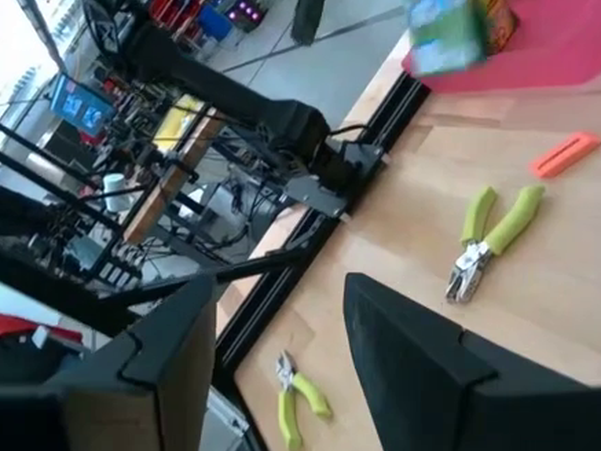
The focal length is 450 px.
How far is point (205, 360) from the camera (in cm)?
9.1
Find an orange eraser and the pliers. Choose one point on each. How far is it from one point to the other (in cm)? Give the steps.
Orange eraser: pixel (582, 142), depth ≈ 41.3 cm
Pliers: pixel (484, 248), depth ≈ 42.7 cm
Difference in the image plane ≈ 13.0 cm
Depth difference = 42.7 - 41.3 = 1.4 cm
Total distance = √(difference in the image plane² + depth difference²) = √(13.0² + 1.4²) = 13.1 cm
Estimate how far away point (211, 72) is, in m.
0.635
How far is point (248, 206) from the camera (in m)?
2.879
